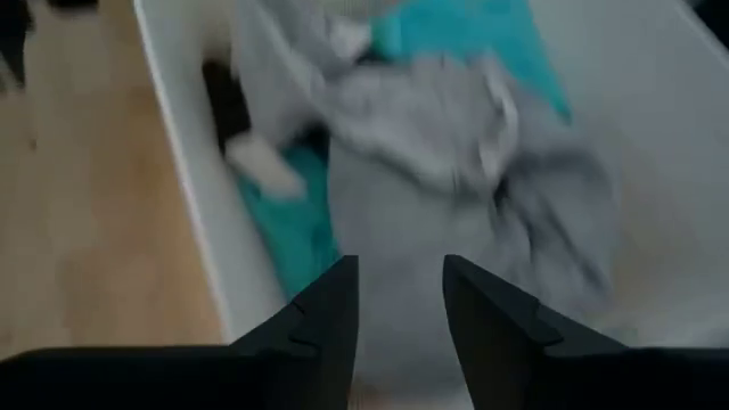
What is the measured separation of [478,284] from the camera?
0.275 feet

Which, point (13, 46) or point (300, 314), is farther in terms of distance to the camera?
point (13, 46)

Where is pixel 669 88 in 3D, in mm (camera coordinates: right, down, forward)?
(200, -79, 243)

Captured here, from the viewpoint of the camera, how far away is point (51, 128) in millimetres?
404

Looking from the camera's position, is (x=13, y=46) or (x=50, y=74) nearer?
(x=13, y=46)

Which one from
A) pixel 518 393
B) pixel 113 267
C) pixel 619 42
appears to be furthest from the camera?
pixel 113 267

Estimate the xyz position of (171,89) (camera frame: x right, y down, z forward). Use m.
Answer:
(-0.105, -0.063, 0.195)

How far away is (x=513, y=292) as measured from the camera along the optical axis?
0.079 metres

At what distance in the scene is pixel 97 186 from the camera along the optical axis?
384 mm

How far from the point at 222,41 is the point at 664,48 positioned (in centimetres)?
32.5

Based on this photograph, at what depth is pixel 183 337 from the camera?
338 millimetres

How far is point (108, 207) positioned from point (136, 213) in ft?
0.097

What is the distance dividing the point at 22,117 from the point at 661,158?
61.5 cm

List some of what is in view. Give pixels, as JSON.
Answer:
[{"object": "bright turquoise garment", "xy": [478, 33]}, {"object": "grey shirt", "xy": [443, 160]}]

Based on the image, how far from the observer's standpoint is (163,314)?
344 mm

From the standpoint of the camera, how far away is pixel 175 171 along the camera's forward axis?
15.57 inches

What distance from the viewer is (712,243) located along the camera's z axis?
24.2cm

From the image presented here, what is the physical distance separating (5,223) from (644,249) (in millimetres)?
582
